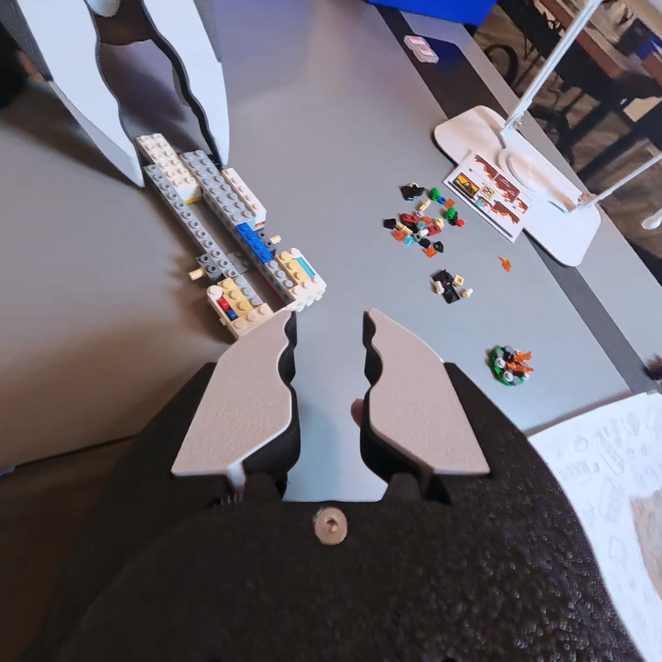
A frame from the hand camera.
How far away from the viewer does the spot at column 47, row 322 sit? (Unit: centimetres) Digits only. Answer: 14.2
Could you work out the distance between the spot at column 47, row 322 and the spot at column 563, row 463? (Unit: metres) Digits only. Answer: 0.328
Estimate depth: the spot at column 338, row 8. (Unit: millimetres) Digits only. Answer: 366
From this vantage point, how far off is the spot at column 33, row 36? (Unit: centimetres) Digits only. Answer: 12.9
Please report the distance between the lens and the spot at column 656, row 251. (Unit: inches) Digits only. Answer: 83.7
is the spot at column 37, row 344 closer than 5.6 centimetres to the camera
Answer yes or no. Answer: no
